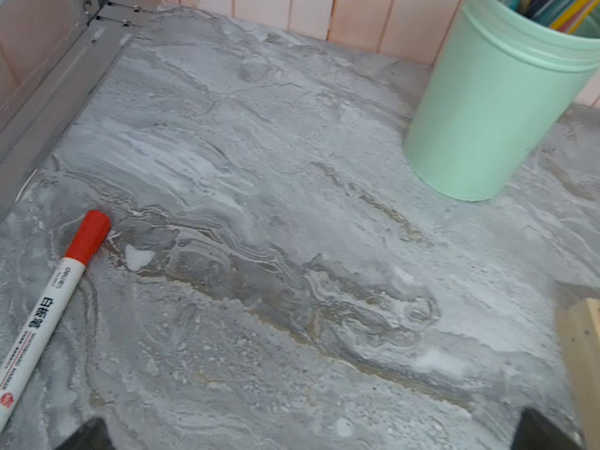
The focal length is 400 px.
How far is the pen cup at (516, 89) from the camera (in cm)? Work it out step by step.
Physical span ≈ 9.5 cm
Opposite edges: (439, 56), (564, 110)
Apparent span = √((564 − 439)² + (110 − 56)²) = 136 px
Distance = focal length × physical span ÷ apparent span = 400 × 9.5 ÷ 136 = 27.9 cm
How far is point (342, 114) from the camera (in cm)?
40.6
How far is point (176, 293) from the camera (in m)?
0.281
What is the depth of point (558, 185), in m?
0.391
